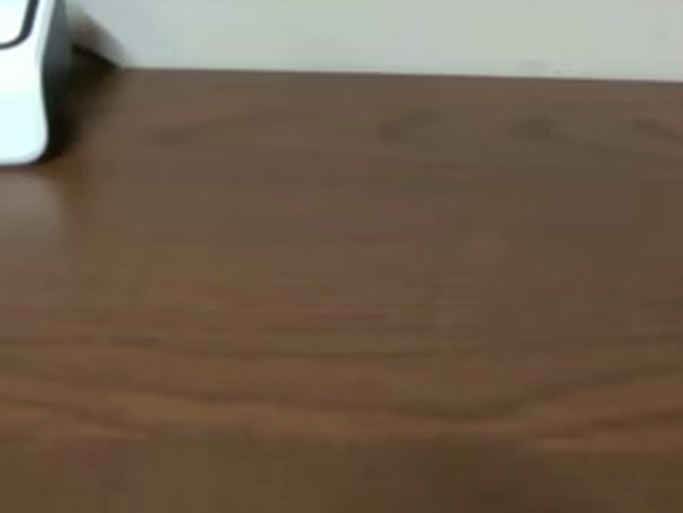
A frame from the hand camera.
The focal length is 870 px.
<question>Is point column 97, row 59 less than 30 cm from the camera?
A. No
B. Yes</question>
<answer>A</answer>
<question>Is point column 344, row 245 less than 20 cm from the camera?
A. No
B. Yes</question>
<answer>A</answer>
<question>Is point column 158, row 466 less than 70 cm from the camera?
A. Yes
B. No</question>
<answer>A</answer>
<question>Is point column 219, row 291 less than 25 cm from the camera?
A. Yes
B. No</question>
<answer>B</answer>
<question>Is point column 197, row 248 less than 77 cm from the camera?
A. No
B. Yes</question>
<answer>B</answer>
<question>Is point column 469, row 147 less than 20 cm from the camera?
A. No
B. Yes</question>
<answer>A</answer>
<question>Looking at this photo, what's the depth of point column 288, row 272?
A. 13 cm
B. 69 cm
C. 23 cm
D. 40 cm</question>
<answer>D</answer>
